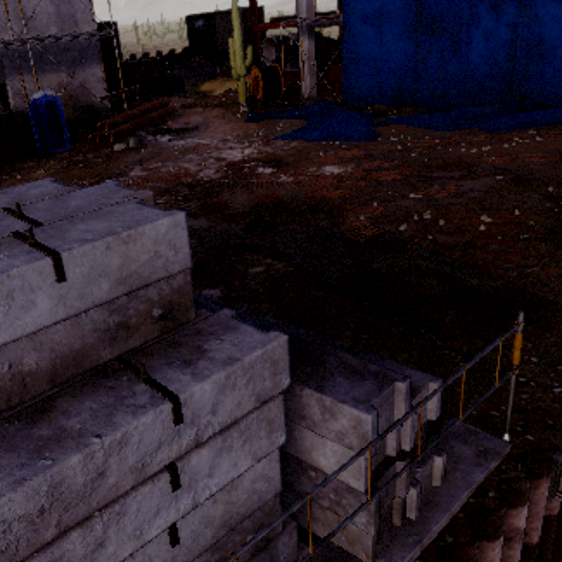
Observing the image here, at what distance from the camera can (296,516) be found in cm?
494

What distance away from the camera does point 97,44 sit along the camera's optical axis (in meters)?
25.1

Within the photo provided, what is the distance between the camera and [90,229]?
3186 mm

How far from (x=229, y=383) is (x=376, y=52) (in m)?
24.5

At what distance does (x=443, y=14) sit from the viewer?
73.0 ft

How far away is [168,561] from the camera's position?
3.18 meters

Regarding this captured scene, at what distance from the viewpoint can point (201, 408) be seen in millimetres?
3074

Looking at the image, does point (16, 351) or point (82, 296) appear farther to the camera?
point (82, 296)

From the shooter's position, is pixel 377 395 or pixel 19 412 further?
pixel 377 395

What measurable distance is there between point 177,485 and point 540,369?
17.4ft

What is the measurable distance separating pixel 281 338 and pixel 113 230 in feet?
3.94

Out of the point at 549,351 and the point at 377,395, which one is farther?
the point at 549,351

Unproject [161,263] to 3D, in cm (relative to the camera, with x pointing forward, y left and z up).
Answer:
(334, 75, 11)

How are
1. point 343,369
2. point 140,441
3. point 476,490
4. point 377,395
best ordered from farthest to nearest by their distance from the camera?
1. point 476,490
2. point 343,369
3. point 377,395
4. point 140,441

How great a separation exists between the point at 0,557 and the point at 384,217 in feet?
34.8

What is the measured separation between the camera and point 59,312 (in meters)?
2.92

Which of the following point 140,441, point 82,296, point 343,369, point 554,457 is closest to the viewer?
point 140,441

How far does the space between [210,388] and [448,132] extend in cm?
1835

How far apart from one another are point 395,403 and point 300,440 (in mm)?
812

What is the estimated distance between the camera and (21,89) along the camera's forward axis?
75.4 ft

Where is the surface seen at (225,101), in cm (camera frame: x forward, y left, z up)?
(3037, 321, 1004)

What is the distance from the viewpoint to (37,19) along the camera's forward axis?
74.5ft

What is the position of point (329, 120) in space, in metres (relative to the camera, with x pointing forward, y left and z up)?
(22.00, -1.80, 6.37)
